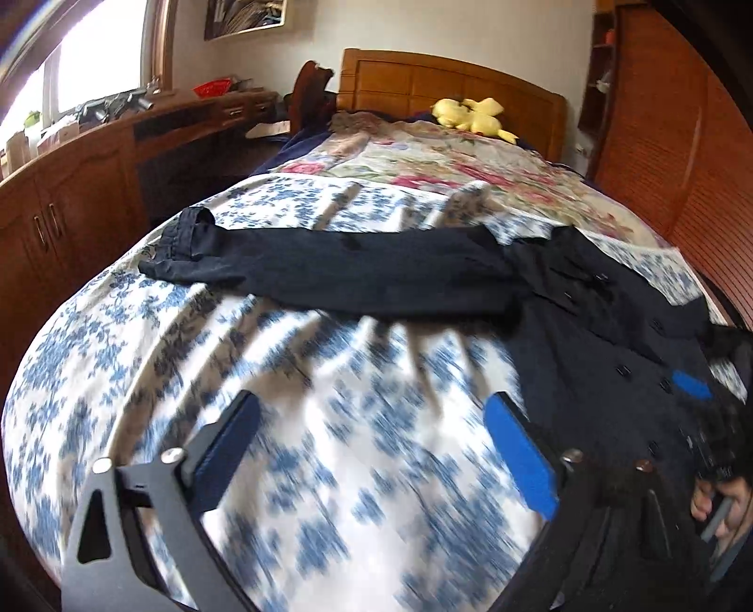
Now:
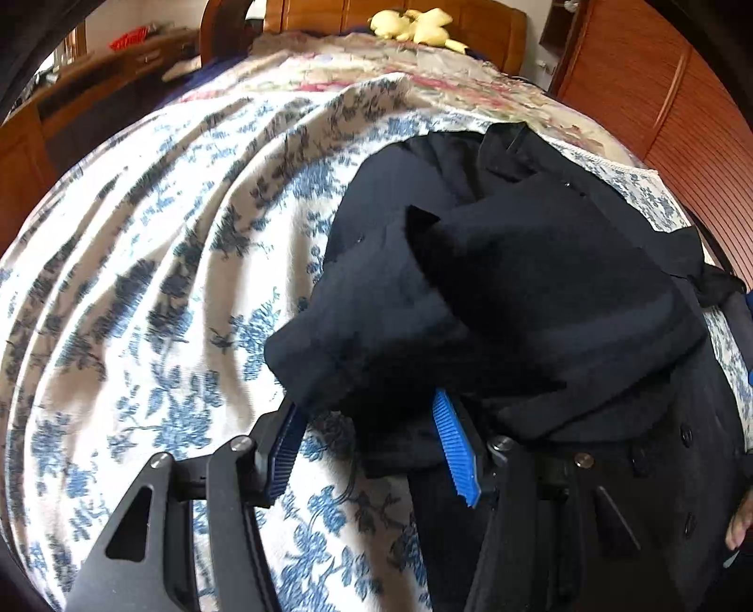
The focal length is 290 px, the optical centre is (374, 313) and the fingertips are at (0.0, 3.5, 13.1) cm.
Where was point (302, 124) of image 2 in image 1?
[430, 225]
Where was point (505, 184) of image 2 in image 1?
[563, 281]
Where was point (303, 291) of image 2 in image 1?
[466, 344]
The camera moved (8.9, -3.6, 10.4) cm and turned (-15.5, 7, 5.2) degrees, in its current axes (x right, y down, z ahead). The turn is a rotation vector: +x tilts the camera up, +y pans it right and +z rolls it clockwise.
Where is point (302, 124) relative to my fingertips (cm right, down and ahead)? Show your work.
Same point in image 1: (430, 225)
Lens distortion: too large to triangulate
Depth by eye ≈ 24.6 cm
Right of the camera ≈ -7.4 cm
Down from the camera ≈ -19.4 cm
Offset = (right, down, depth) − fingertips = (-7.4, -19.4, 24.6) − (0.0, 3.5, 13.1) = (-7.4, -22.9, 11.5) cm
Between the fingers? no
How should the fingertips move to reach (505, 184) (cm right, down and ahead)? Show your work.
Same point in image 1: (563, 281)
Lens distortion: too large to triangulate
Depth by eye ≈ 25.2 cm
Right of the camera ≈ 13.4 cm
Down from the camera ≈ -13.1 cm
Offset = (right, down, depth) − fingertips = (13.4, -13.1, 25.2) − (0.0, 3.5, 13.1) = (13.4, -16.6, 12.1) cm
Between the fingers? no
